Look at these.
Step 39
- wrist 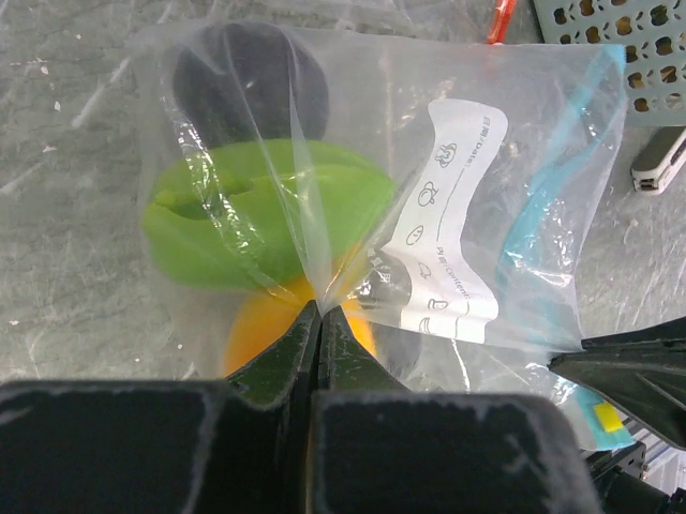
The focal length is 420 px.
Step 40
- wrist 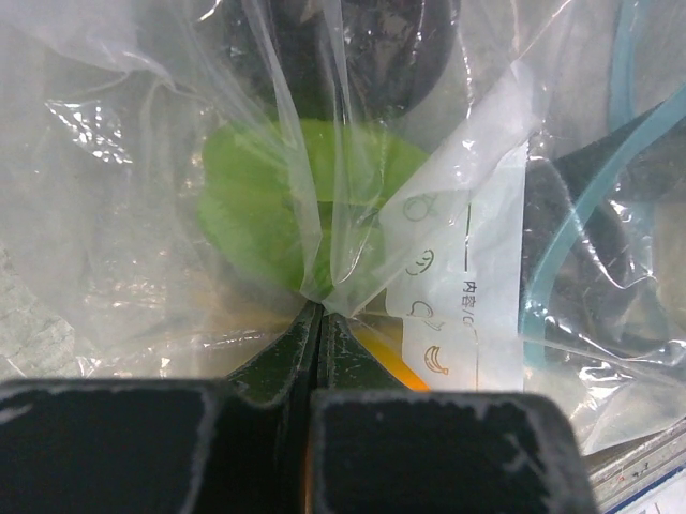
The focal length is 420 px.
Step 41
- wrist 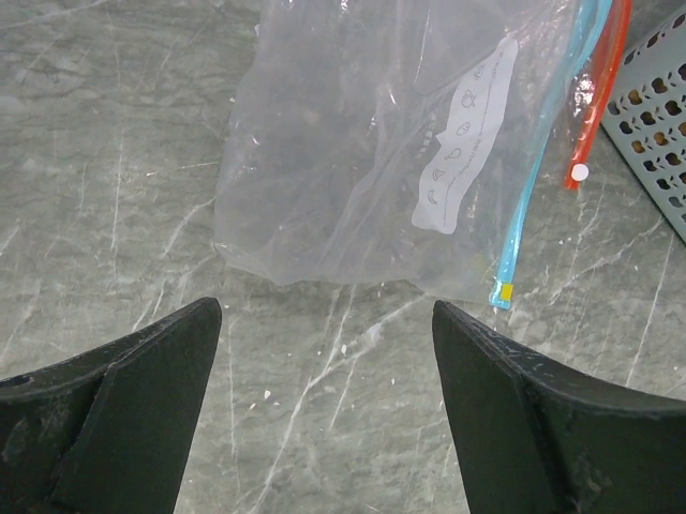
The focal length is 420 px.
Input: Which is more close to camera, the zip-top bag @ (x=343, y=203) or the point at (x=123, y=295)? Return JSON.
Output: {"result": "point at (x=123, y=295)"}
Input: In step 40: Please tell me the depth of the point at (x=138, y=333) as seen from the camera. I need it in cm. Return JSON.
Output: {"result_cm": 15.7}
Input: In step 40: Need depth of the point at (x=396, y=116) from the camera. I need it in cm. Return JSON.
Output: {"result_cm": 16.1}
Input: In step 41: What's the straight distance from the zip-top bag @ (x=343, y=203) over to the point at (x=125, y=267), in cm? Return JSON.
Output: {"result_cm": 16.9}
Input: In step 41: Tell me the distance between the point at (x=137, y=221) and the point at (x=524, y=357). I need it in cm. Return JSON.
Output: {"result_cm": 28.4}
